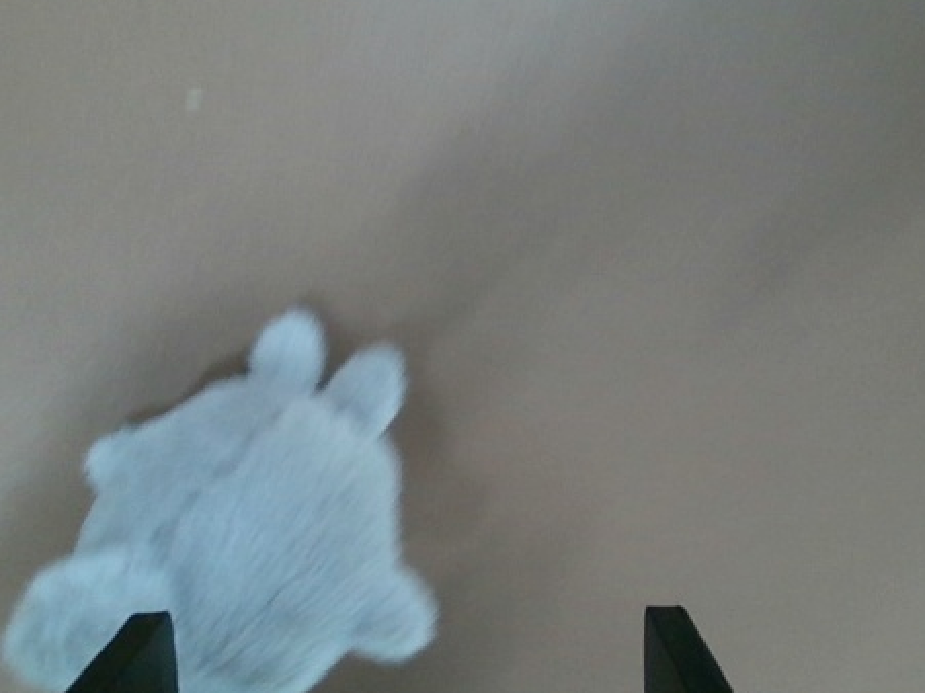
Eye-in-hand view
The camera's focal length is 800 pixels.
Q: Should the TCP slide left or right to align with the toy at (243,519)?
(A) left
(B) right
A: (A) left
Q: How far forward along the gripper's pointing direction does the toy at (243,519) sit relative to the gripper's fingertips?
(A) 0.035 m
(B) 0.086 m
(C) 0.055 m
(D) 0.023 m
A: (C) 0.055 m
